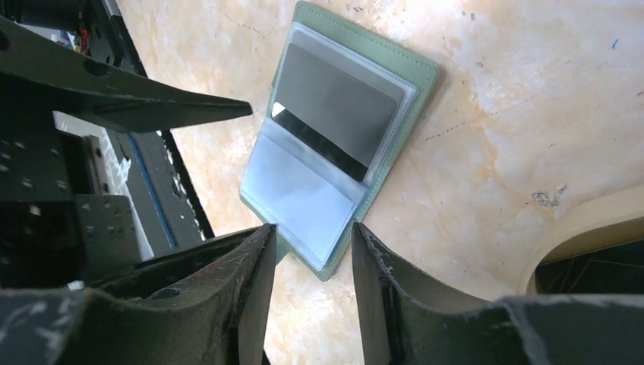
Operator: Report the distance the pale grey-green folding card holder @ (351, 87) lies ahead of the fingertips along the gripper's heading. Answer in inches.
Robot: ~3.2 inches
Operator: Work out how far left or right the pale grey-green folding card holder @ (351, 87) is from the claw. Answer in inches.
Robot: 0.8 inches right
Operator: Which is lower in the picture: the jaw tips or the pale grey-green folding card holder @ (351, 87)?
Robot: the jaw tips
